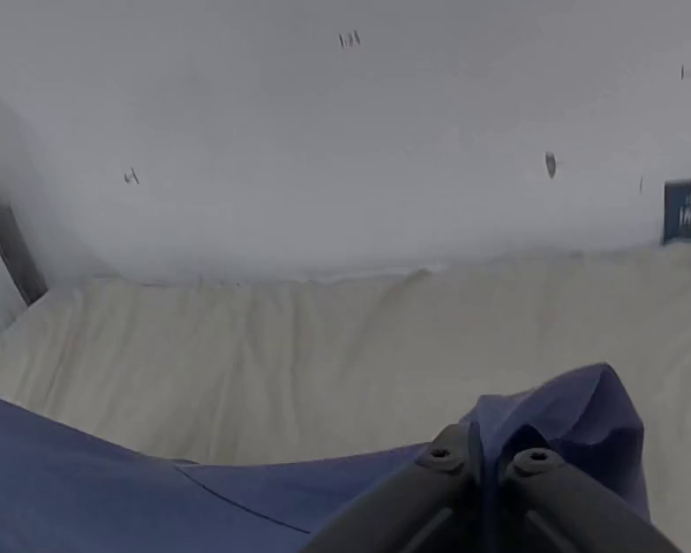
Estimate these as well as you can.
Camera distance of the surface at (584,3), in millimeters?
Around 675 mm

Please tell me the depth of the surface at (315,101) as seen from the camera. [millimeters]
Around 932 mm

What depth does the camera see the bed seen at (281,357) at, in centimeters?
Around 86.8 cm

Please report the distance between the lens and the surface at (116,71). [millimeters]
Around 1049 mm

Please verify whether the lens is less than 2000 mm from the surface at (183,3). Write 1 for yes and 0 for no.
1

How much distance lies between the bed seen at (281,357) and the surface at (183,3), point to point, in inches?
Around 28.2 in

